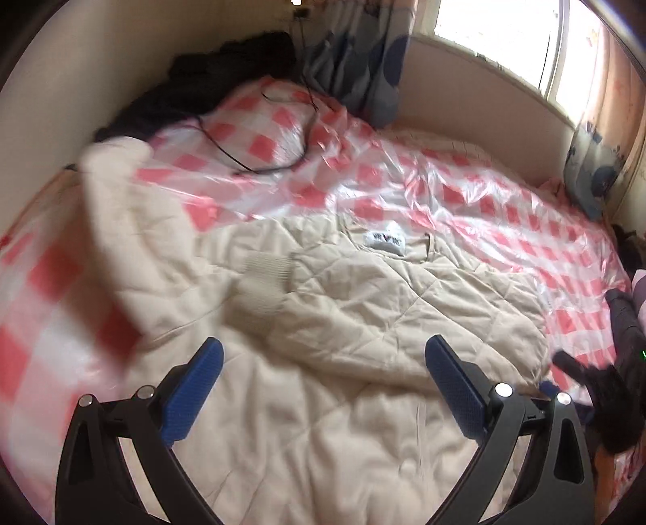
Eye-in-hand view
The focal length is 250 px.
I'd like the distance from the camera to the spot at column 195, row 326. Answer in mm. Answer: Looks like 231mm.
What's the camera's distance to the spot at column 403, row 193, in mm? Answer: Estimated at 515mm.
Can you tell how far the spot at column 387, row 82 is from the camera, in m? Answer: About 0.62m from the camera.
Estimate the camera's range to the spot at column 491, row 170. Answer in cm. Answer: It's about 66cm away.
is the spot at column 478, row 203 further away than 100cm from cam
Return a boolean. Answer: false
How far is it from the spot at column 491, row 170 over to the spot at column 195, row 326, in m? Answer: Around 0.92m, point to point.
